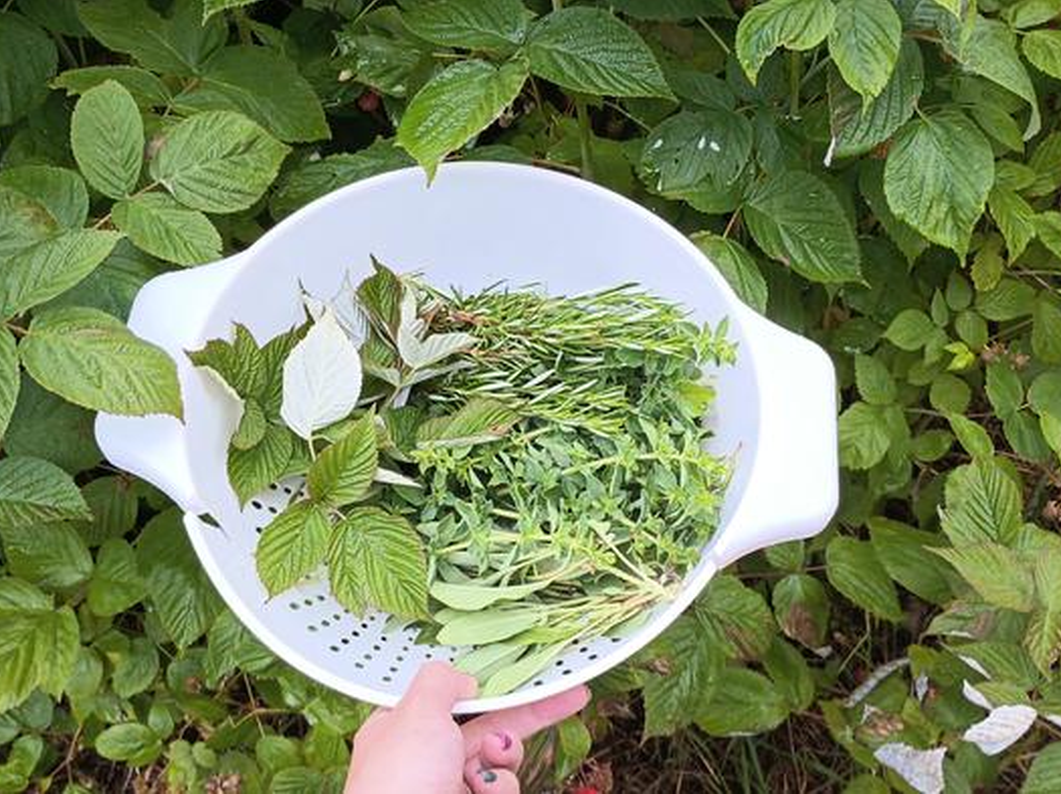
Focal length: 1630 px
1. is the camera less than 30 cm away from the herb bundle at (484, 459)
Nope
